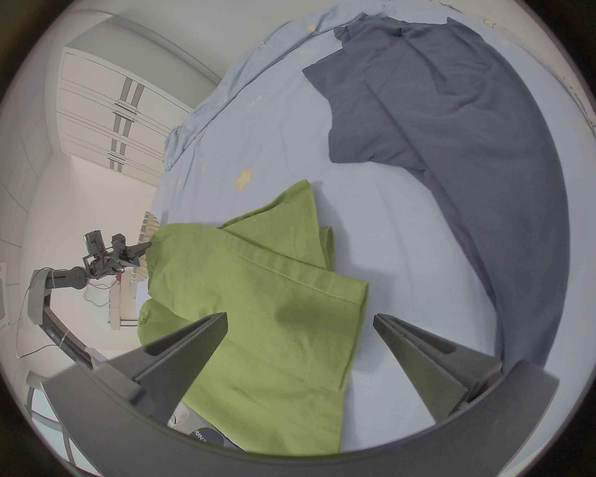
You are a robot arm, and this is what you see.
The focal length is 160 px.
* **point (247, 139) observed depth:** 26.2cm
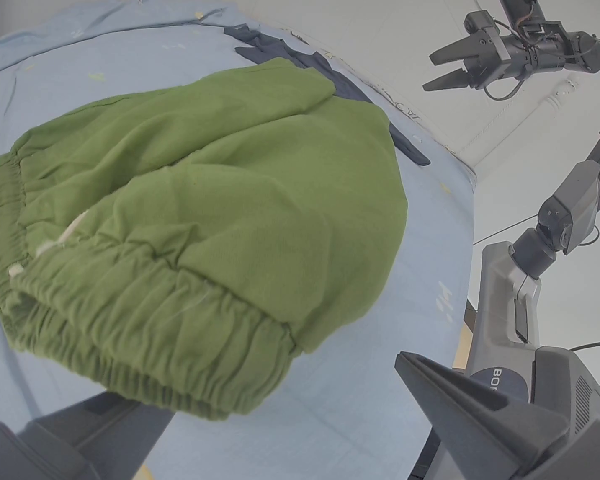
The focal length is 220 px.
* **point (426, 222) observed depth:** 29.7cm
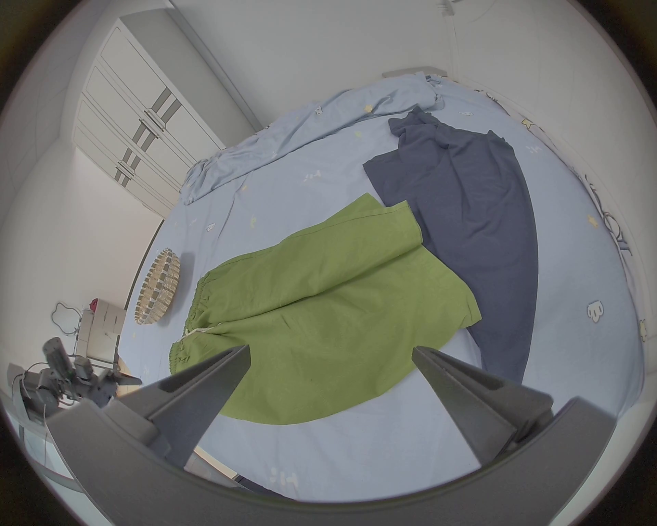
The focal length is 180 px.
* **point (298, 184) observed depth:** 45.4cm
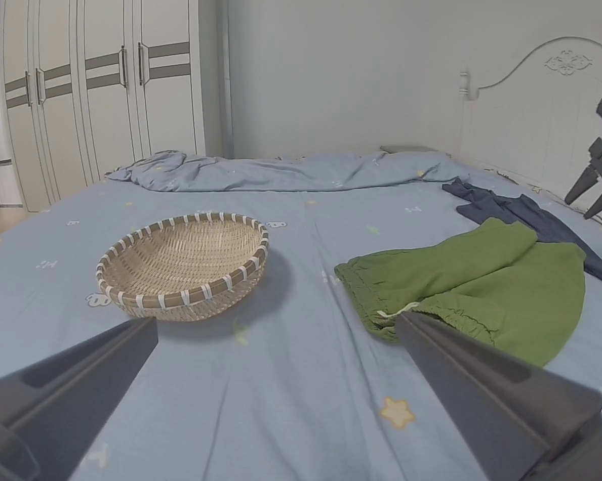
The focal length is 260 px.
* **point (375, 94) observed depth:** 172.0cm
